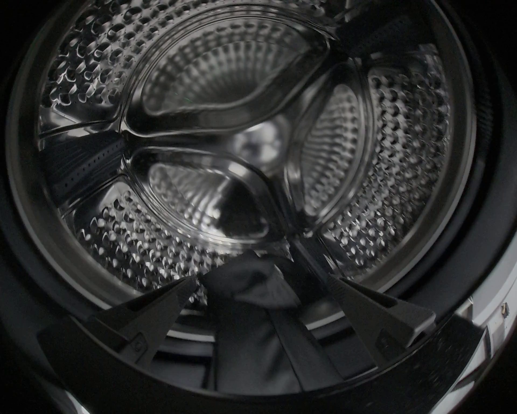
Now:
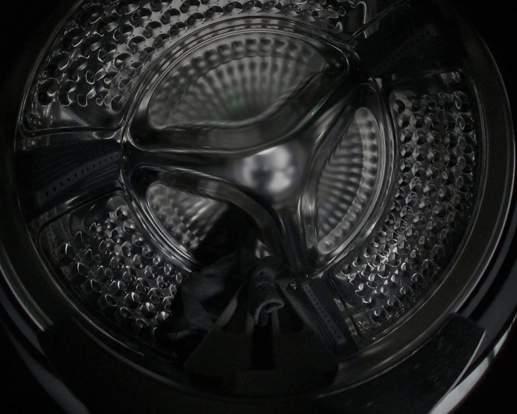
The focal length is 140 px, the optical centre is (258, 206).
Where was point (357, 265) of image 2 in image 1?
[341, 223]
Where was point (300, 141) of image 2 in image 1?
[285, 116]
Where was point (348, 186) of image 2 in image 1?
[332, 155]
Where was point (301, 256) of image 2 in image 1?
[292, 219]
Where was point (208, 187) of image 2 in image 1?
[203, 162]
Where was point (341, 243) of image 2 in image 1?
[326, 206]
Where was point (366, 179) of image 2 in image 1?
[347, 148]
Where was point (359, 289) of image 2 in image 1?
[344, 243]
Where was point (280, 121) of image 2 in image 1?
[265, 99]
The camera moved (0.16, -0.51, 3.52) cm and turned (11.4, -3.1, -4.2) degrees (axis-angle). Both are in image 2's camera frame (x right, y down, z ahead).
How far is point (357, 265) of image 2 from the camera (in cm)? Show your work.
In image 1: (341, 223)
Lens distortion: too large to triangulate
Estimated depth ≈ 23.8 cm
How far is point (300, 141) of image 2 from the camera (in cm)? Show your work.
In image 1: (285, 116)
Lens distortion: too large to triangulate
Estimated depth ≈ 16.6 cm
